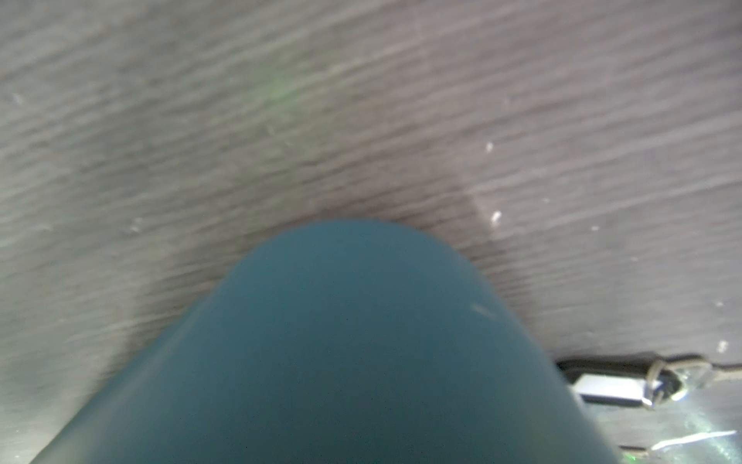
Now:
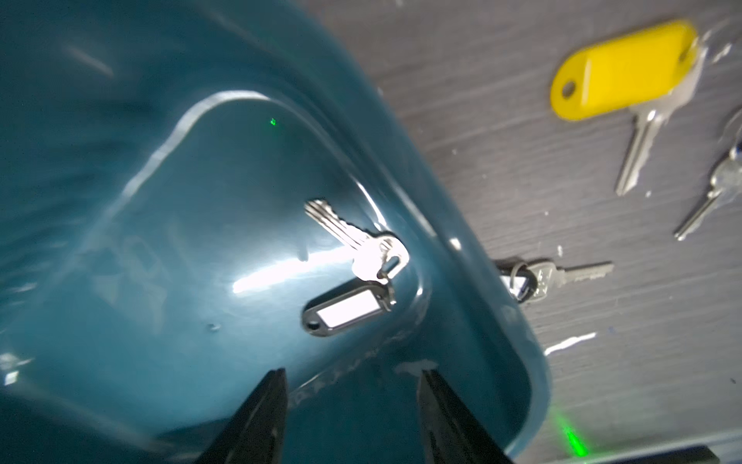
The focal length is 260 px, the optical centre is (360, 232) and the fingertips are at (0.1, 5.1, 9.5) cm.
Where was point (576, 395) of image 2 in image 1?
out of view
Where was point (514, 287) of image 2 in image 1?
[649, 391]
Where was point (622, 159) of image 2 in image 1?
out of view
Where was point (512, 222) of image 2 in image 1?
[661, 315]
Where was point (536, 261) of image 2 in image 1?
[680, 358]
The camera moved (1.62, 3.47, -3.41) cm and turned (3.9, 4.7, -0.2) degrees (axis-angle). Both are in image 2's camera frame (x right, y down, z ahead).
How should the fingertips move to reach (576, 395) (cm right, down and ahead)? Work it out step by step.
Same point in image 1: out of view, so can't triangulate
Estimated depth ≈ 18.8 cm
Right of the camera ≈ 15.7 cm
Down from the camera ≈ 11.0 cm
Offset = (right, down, depth) - fingertips = (15.7, 11.0, 18.8) - (0.1, 5.1, 9.5) = (15.6, 5.9, 9.3) cm
Between the fingers? no
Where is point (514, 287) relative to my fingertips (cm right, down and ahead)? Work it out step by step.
Same point in image 1: (649, 391)
Lens distortion: small
Corrected for the turn = (649, 391) rotated by (-3.9, -4.7, 0.2) degrees = (615, 403)
Disparity in y = 403 - 287 = 116 px
Pixels from centre = 403 - 232 = 171 px
Depth = (focal length * move down - pixels from centre * move ahead) / disparity = (260 * 3.47 - 171 * (-3.41)) / 116 = (902.2 - (-583.11)) / 116 = 1485.31 / 116 = 12.8 cm
Right of the camera ≈ 7.6 cm
Down from the camera ≈ 2.5 cm
Offset = (right, down, depth) - fingertips = (7.6, 2.5, 12.8) - (0.1, 5.1, 9.5) = (7.5, -2.6, 3.3) cm
Between the fingers? no
